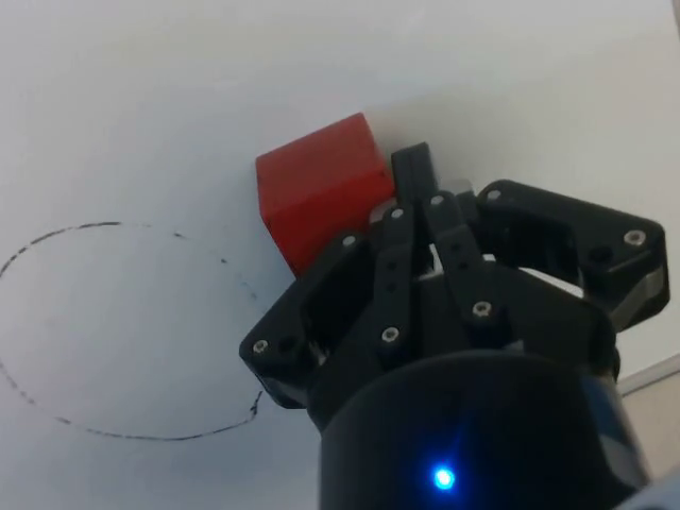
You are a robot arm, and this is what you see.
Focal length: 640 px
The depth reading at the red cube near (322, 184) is 22.9 centimetres.
